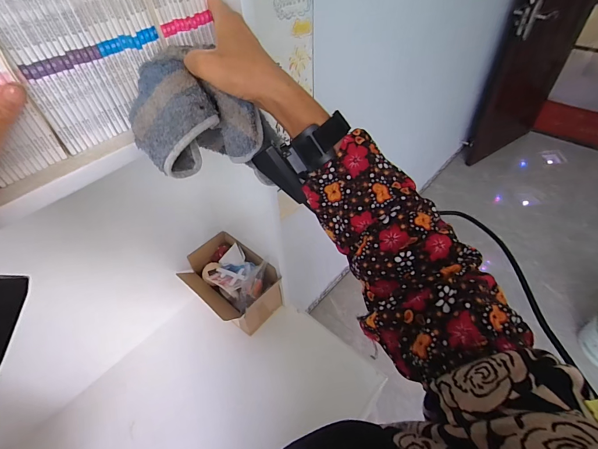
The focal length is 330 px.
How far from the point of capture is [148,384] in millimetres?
669

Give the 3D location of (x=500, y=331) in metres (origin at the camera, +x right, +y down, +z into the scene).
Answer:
(0.142, 0.075, 0.231)

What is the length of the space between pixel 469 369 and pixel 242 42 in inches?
12.50

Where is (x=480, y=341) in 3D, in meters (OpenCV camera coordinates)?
(0.125, 0.081, 0.226)

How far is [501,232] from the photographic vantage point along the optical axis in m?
1.828

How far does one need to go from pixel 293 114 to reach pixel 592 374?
1.766 metres

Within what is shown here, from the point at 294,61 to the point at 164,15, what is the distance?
0.469 m

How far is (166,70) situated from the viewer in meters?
0.300

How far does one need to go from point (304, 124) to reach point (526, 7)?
1.583 metres

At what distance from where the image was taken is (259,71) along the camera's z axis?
0.931 ft

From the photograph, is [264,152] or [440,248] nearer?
[440,248]

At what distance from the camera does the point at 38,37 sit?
0.262 metres

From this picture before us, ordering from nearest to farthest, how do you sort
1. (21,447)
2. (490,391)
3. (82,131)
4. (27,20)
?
1. (490,391)
2. (27,20)
3. (82,131)
4. (21,447)

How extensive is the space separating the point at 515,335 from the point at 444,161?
1845mm

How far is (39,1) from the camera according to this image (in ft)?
0.829

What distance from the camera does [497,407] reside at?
0.658ft

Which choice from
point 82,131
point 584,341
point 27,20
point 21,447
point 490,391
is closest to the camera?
point 490,391

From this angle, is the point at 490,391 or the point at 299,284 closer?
the point at 490,391

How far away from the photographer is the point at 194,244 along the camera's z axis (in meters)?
0.743

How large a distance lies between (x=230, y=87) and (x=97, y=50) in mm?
125

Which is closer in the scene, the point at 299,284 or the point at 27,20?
the point at 27,20

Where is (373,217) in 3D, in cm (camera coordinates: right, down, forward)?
(6.5, -0.6, 28.5)

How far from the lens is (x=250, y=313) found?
2.311ft
